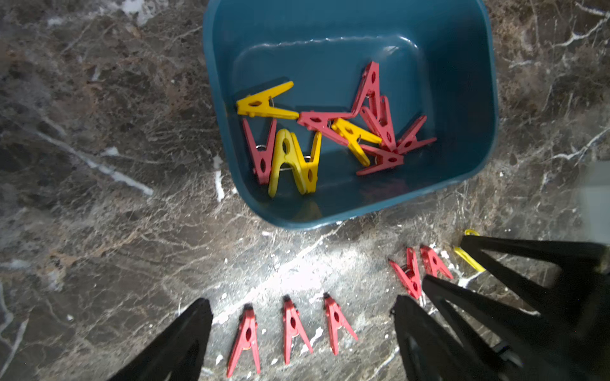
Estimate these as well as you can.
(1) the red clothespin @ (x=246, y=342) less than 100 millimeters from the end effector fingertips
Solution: no
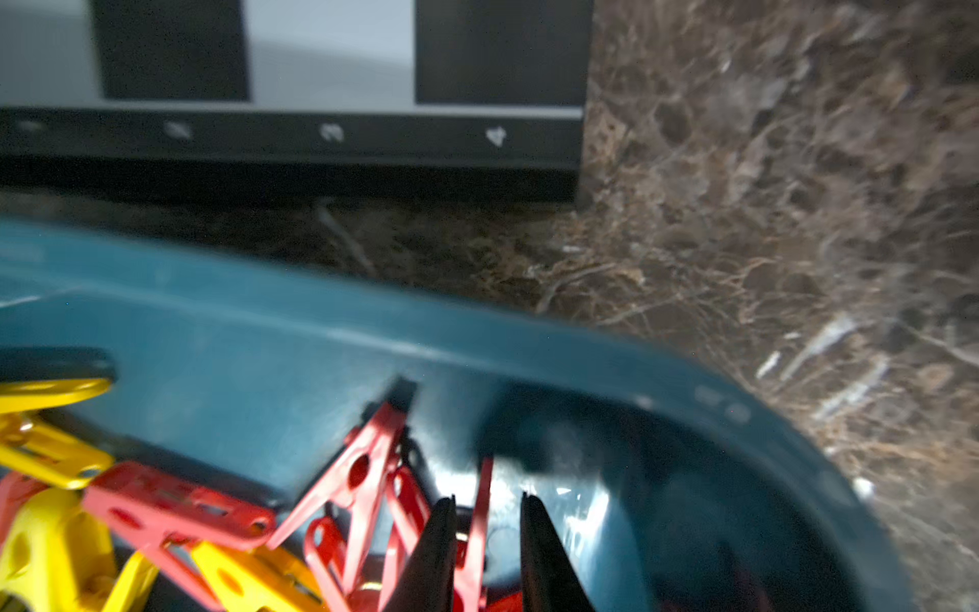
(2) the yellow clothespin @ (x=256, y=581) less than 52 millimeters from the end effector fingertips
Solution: no
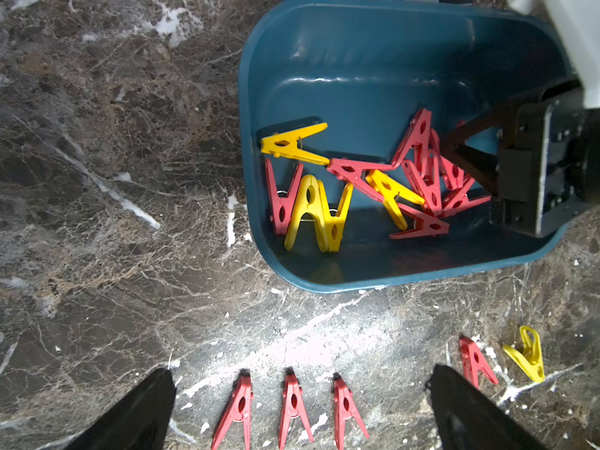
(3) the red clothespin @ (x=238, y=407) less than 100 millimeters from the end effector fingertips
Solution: no
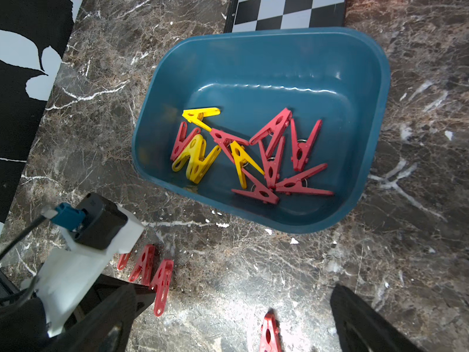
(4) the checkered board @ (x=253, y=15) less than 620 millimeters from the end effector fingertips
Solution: yes
